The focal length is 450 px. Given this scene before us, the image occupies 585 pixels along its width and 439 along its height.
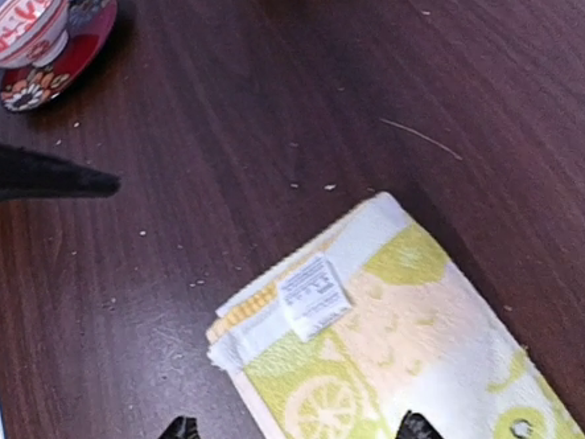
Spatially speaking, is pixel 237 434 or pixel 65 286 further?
pixel 65 286

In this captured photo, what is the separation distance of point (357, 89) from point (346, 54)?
0.033 m

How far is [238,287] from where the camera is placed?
25.3cm

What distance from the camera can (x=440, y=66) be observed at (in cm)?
26.9

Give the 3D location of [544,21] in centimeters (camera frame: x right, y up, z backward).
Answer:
(17.9, 13.7, -26.0)

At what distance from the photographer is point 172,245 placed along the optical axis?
0.904 feet

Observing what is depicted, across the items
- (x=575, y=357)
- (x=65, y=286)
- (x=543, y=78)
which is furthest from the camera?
(x=65, y=286)

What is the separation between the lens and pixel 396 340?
7.74 inches

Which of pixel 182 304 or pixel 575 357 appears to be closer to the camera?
pixel 575 357

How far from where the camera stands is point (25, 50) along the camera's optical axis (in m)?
0.346

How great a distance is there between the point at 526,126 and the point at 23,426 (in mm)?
387

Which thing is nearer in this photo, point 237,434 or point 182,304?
point 237,434

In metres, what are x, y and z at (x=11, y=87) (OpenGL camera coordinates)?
(-0.297, 0.135, -0.394)

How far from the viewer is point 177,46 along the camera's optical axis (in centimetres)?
35.2

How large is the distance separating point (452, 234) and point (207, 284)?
0.461 feet

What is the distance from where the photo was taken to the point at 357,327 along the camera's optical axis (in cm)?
20.6

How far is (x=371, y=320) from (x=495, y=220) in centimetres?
8.8

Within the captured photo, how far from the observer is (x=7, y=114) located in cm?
40.2

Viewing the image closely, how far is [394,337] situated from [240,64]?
22.6cm

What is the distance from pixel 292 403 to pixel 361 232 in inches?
3.53

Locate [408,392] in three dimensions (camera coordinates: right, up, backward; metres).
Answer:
(0.052, -0.079, -0.189)

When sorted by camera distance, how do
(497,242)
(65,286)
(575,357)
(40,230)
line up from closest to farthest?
(575,357) < (497,242) < (65,286) < (40,230)

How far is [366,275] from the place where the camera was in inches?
8.07
